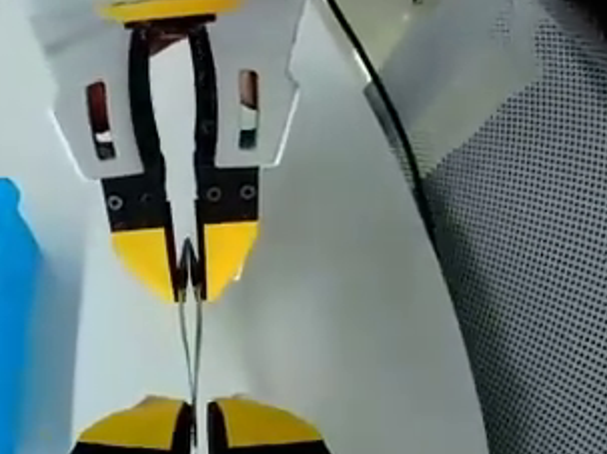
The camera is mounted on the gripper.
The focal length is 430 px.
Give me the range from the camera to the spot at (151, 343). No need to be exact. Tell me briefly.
The estimated depth of the spot at (151, 343) from the camera is 193 mm.
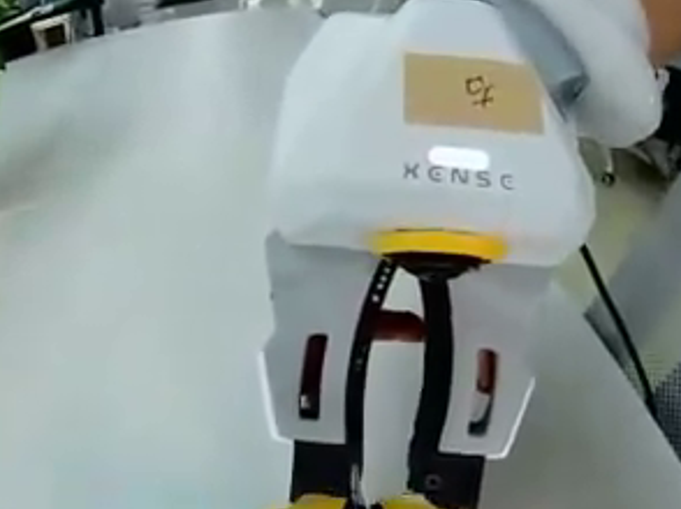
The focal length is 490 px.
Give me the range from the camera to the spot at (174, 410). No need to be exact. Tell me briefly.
The estimated depth of the spot at (174, 410) from the camera is 249 mm.
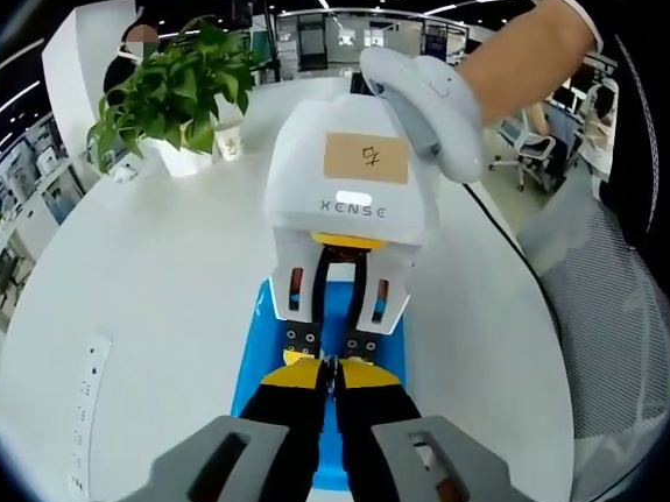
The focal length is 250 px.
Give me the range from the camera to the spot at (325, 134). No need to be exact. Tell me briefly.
The estimated depth of the spot at (325, 134) from the camera is 72 mm.
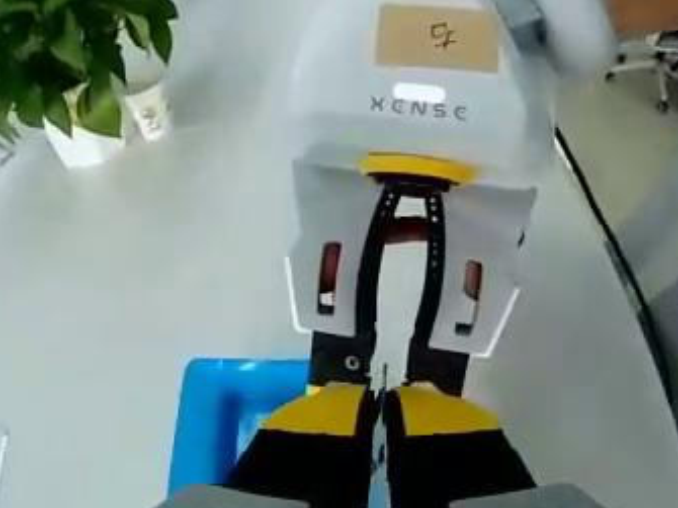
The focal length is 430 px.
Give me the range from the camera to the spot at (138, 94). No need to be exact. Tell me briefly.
The estimated depth of the spot at (138, 94) from the camera is 496 mm.
